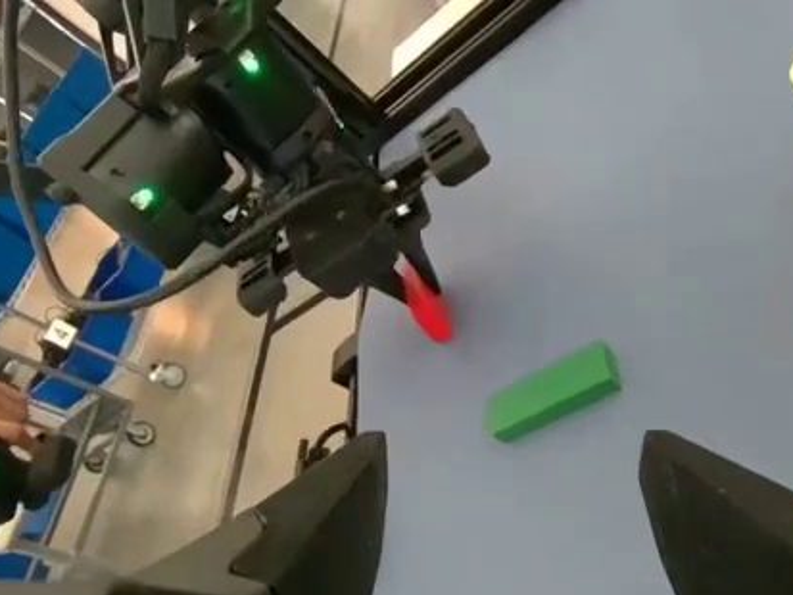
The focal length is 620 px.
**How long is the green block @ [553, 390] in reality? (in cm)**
7.9

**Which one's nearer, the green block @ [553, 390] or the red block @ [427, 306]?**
green block

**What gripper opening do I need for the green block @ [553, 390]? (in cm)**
2.8

